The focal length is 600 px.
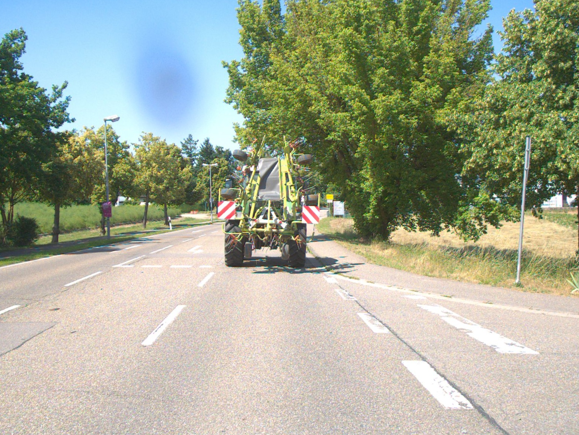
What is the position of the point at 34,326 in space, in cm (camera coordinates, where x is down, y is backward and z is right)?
(137, -786, -334)

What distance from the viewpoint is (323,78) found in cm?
2584

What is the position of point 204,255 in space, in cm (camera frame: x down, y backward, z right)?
(123, -2041, -288)

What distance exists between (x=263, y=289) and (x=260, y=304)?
1.96 metres

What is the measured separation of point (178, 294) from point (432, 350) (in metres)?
5.63

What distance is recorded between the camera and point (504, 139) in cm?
1858

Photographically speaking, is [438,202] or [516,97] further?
[438,202]

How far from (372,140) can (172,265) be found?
1167 cm

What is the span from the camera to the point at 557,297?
38.0ft

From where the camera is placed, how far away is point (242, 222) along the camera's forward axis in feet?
49.3

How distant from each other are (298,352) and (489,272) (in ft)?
30.8

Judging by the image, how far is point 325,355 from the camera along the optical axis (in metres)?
6.34

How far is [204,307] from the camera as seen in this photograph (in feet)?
31.5

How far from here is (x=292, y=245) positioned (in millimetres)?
16447

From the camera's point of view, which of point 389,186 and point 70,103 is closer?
point 389,186

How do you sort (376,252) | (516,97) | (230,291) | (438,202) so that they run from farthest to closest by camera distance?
(438,202) → (376,252) → (516,97) → (230,291)

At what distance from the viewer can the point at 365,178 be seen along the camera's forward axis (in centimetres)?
2741

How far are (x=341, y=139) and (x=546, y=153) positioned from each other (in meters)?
12.2

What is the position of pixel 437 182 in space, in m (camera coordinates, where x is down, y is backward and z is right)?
(-1.52, -27.70, 6.78)

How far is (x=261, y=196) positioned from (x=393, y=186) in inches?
489

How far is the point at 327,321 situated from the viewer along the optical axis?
8.38 metres

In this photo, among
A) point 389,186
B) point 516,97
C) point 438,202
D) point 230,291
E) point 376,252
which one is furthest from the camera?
point 438,202

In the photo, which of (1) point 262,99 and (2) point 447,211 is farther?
(1) point 262,99
